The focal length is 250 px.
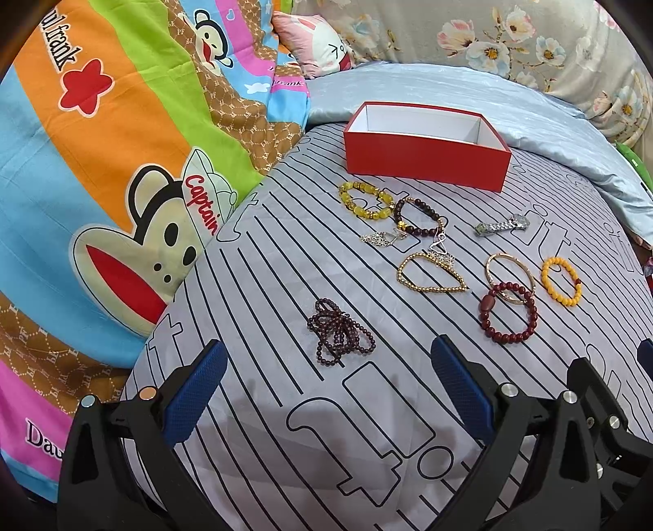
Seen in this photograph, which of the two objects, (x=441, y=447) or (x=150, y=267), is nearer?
(x=441, y=447)

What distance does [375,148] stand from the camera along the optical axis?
0.299 meters

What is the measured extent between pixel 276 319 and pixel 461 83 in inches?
40.50

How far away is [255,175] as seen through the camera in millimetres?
404

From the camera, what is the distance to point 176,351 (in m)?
0.198

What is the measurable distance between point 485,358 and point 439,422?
2.51 inches

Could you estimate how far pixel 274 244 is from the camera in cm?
26.9

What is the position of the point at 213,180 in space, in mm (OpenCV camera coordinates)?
(-146, -109, 287)

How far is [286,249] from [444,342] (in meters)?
0.195

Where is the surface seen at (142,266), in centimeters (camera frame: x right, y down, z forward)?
(-19.0, 0.1, 20.9)

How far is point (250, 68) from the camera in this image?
49.2 cm

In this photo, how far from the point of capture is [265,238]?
277mm

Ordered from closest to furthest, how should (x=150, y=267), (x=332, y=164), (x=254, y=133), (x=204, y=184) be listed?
(x=150, y=267) < (x=204, y=184) < (x=332, y=164) < (x=254, y=133)

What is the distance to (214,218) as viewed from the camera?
307 mm

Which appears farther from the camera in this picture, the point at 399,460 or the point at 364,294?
the point at 364,294

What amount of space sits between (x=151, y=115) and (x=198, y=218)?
0.145 meters

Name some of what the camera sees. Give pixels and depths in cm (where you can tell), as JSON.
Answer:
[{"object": "dark bracelet", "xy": [418, 219]}, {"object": "gold bead necklace", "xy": [431, 274]}, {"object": "colourful cartoon quilt", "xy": [123, 143]}, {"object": "yellow bracelet", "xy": [365, 200]}, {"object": "striped grey bedsheet", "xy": [265, 286], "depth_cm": 23.6}, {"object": "dark purple bead string", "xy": [341, 331]}]

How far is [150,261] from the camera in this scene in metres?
0.217
